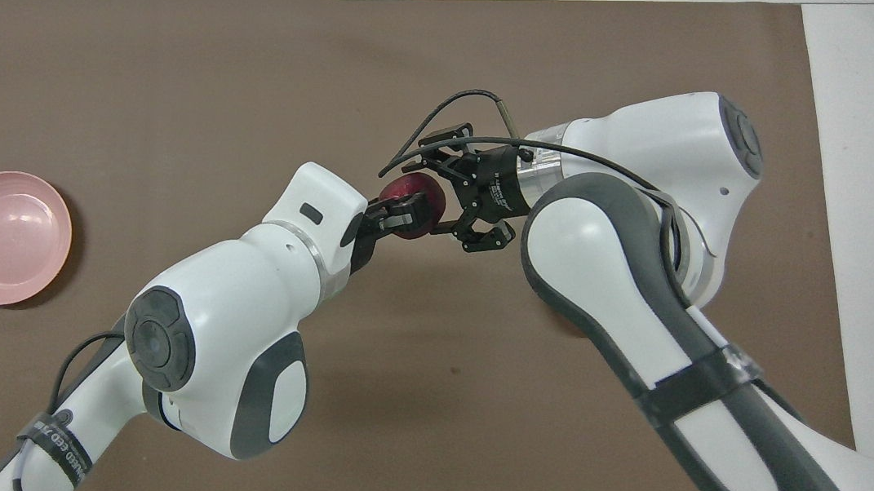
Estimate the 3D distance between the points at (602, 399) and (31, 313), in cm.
87.7
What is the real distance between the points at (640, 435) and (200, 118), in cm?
83.9
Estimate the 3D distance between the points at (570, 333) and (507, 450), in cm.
19.9
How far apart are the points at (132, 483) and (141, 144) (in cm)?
50.9
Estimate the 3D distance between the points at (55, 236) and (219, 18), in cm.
43.4
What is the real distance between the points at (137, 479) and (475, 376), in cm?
52.3
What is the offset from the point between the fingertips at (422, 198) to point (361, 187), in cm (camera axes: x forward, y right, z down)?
19.7, -7.4, -2.3
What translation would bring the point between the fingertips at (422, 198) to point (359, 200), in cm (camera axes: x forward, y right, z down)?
-23.2, -7.8, 0.7
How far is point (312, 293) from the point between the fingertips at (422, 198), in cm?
27.3
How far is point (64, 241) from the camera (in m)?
0.85
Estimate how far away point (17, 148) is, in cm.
88.9
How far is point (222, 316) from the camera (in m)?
0.38
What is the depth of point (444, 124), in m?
0.90
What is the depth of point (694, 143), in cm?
41.2
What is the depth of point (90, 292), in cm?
85.2
